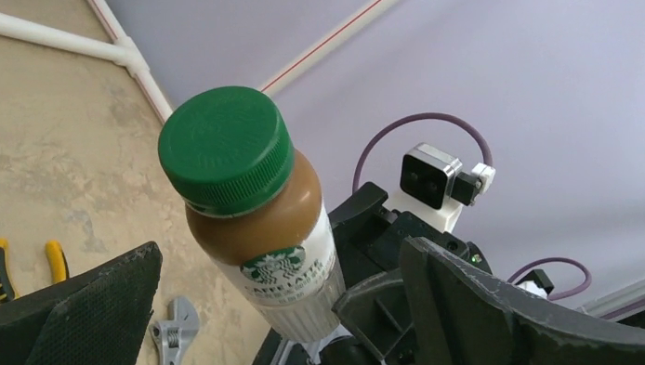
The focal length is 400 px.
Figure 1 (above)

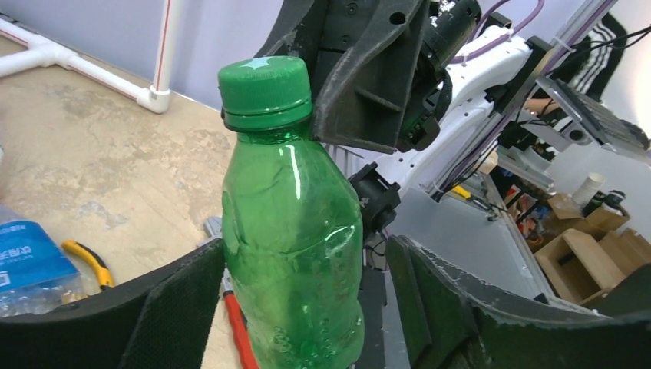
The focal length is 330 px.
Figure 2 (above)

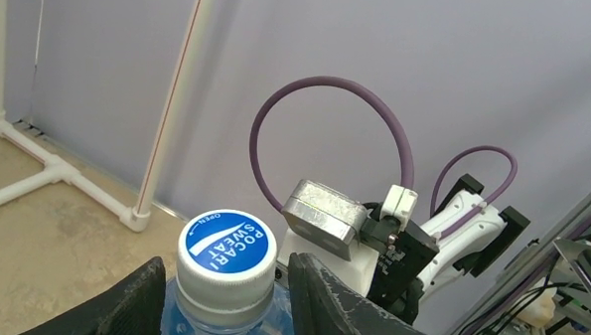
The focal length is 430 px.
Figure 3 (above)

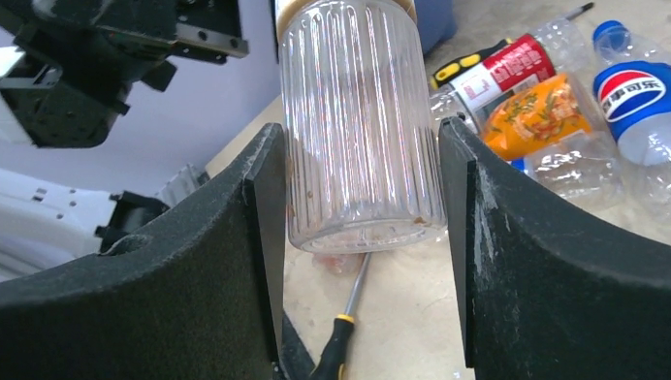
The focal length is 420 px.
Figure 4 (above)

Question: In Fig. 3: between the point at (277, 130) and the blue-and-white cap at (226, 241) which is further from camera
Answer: Farther: the point at (277, 130)

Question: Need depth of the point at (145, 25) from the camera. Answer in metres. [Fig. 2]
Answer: Maybe 0.665 m.

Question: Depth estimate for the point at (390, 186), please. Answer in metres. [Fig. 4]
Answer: It's roughly 0.128 m from the lens.

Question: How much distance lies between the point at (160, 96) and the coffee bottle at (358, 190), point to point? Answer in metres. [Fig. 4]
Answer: 0.687 m

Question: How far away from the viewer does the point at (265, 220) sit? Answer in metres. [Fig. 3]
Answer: Roughly 0.890 m.

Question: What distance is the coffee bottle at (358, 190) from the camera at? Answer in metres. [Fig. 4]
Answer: 0.129 m, roughly.

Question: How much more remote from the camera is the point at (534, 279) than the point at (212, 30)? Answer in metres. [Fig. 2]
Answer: Depth difference is 0.119 m.

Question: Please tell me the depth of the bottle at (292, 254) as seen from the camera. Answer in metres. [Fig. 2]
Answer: It's roughly 0.112 m from the lens.

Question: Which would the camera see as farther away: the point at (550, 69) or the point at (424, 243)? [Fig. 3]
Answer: It would be the point at (550, 69).

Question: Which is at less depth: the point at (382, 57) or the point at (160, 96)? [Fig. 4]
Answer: The point at (382, 57) is closer.

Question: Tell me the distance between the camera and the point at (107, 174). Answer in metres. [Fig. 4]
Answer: About 0.709 m.

